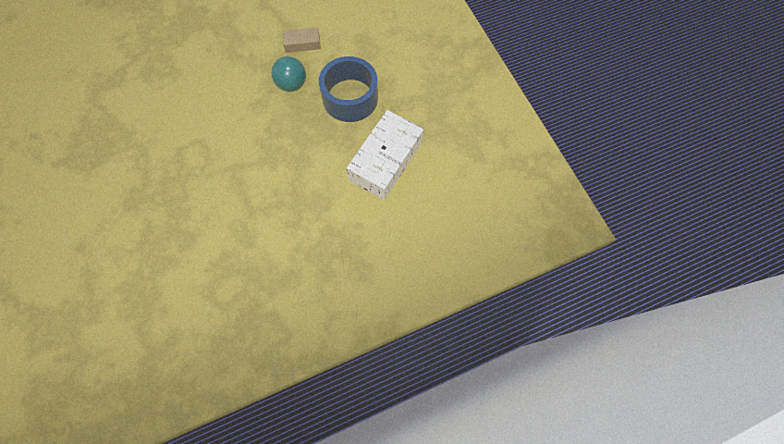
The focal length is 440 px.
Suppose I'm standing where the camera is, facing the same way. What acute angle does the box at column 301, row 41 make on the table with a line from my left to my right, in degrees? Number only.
8

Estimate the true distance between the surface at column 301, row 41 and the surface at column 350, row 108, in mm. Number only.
176

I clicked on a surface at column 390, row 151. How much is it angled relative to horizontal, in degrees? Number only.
0

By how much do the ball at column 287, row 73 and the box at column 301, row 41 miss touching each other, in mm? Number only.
42

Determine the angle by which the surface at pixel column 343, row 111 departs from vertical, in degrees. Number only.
0

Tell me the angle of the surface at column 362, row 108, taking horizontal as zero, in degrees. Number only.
90

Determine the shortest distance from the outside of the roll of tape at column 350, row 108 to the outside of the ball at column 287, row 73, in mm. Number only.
29

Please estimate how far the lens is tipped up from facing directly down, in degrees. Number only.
20

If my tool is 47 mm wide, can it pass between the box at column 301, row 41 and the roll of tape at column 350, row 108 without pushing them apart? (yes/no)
Yes

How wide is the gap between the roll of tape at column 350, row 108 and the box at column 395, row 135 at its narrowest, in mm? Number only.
34

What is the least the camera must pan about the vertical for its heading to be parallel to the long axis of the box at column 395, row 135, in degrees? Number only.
28

